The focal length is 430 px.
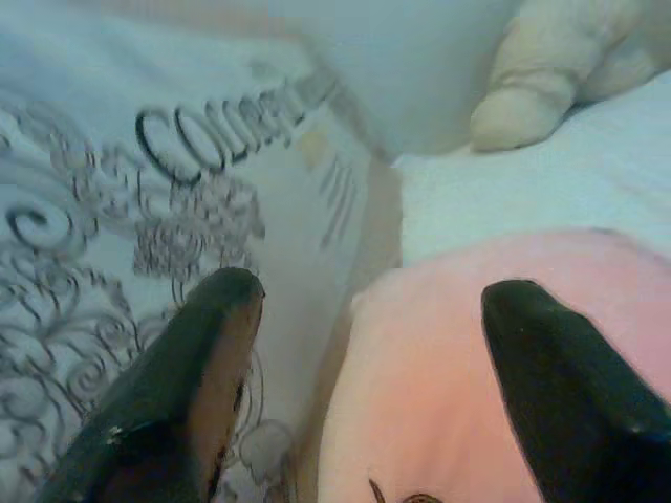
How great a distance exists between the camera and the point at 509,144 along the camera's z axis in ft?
2.849

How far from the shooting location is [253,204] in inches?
14.54

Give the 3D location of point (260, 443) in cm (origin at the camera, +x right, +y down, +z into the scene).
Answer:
(-4.9, 11.7, 25.5)

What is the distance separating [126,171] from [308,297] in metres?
0.191

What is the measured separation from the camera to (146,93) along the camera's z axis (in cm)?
30.8

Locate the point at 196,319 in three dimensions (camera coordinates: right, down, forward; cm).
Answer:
(-2.6, 1.2, 7.6)

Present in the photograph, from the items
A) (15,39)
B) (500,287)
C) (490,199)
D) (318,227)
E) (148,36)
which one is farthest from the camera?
(490,199)

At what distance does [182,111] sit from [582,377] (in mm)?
348

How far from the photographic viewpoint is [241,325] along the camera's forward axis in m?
0.088

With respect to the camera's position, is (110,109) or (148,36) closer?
(110,109)

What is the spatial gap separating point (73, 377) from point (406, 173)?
34.41 inches

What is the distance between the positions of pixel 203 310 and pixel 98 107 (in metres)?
0.239

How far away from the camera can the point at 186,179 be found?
0.301m

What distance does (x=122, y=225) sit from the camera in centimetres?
23.2

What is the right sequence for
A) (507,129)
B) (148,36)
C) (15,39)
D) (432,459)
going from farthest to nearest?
(507,129)
(148,36)
(15,39)
(432,459)

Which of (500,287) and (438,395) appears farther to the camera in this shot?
(438,395)

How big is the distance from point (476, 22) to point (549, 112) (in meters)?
0.280

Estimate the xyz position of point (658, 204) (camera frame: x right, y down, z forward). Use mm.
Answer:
(386, -58, 501)

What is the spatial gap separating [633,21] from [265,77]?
2.775 feet

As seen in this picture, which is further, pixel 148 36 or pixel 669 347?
pixel 148 36

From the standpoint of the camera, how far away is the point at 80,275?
19.6 centimetres

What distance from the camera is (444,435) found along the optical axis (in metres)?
0.176

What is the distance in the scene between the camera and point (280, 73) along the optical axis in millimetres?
625
